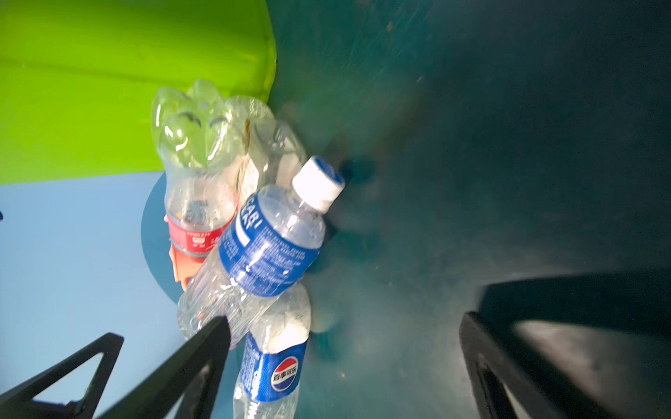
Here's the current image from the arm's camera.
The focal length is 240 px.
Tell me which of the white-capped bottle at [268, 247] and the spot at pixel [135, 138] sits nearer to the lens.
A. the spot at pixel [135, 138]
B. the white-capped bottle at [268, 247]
B

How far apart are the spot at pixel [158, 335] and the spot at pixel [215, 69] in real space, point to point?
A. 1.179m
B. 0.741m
B

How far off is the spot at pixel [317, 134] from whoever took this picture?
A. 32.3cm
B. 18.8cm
B

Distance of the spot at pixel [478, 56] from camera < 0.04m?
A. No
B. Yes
A

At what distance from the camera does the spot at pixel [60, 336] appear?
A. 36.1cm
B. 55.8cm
B

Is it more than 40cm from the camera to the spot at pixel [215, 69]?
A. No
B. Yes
A

